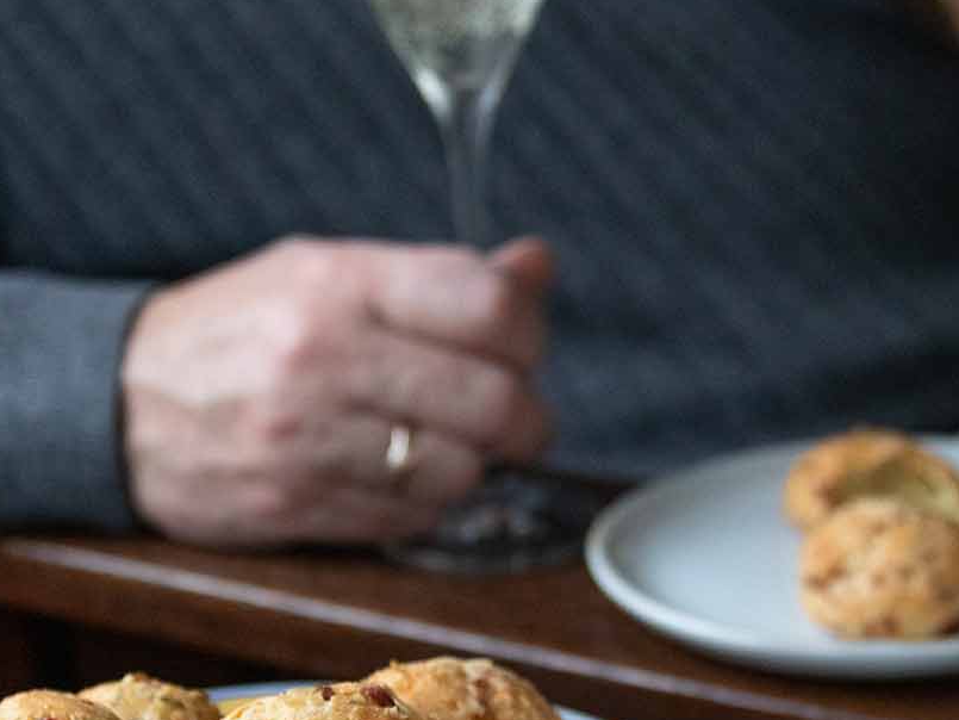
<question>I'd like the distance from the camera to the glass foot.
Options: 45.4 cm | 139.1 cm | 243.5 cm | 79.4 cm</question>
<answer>79.4 cm</answer>
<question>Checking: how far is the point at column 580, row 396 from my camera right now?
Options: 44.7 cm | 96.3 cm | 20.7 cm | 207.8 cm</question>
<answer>96.3 cm</answer>
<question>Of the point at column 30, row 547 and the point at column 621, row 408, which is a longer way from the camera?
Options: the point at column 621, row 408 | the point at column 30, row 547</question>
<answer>the point at column 621, row 408</answer>
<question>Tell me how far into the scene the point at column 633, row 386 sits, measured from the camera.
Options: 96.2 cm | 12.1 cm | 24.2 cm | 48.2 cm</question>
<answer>96.2 cm</answer>
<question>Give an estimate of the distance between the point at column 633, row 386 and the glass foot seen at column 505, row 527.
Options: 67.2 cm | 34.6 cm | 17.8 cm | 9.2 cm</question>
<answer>17.8 cm</answer>
